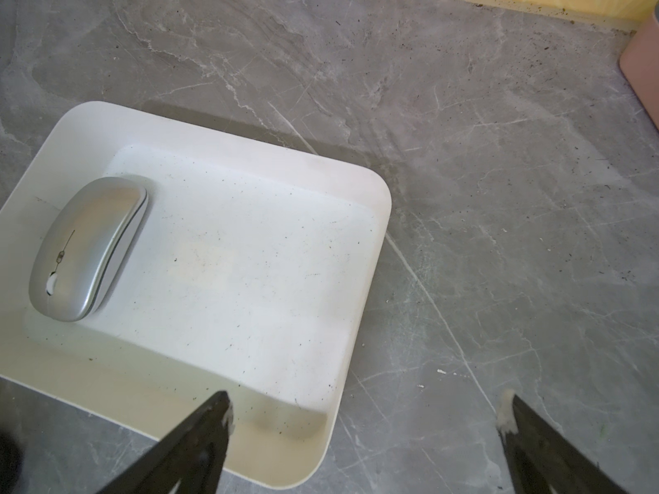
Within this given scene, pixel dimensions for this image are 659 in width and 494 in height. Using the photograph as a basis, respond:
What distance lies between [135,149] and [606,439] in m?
0.43

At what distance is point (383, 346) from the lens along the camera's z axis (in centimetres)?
20.2

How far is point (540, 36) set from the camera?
0.867 ft

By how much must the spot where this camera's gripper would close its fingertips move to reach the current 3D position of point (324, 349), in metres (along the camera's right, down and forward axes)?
(-0.012, 0.020, 0.112)

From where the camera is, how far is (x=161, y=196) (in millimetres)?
260

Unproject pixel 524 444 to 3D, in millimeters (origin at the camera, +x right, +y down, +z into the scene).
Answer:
(57, 54, 75)

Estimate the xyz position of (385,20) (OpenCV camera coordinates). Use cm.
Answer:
(6.1, -22.5, 29.2)

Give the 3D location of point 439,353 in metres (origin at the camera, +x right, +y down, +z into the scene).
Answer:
(0.081, 0.073, 0.196)

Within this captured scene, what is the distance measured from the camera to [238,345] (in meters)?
0.22

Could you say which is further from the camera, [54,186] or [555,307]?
[54,186]

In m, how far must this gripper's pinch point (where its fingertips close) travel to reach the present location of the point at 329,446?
0.12

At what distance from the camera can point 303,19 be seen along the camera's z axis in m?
0.30

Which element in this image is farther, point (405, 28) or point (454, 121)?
point (405, 28)

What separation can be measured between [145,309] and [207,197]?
0.317 feet

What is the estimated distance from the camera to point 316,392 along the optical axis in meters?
0.20

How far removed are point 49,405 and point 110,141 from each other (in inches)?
8.00

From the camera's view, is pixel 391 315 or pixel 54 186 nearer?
pixel 391 315

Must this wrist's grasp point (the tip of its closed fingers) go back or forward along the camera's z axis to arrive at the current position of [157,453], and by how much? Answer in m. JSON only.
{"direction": "back", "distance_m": 0.022}

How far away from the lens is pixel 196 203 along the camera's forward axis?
254 mm

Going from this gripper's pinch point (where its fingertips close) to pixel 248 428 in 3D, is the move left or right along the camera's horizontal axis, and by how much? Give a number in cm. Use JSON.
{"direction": "left", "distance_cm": 6.5}

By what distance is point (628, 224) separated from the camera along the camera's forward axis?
0.20 metres

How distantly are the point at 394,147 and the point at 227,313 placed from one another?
7.59 inches

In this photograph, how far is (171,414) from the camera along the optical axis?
0.20 metres

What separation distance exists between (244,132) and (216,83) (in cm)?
6.6

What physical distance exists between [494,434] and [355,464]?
9.6 centimetres
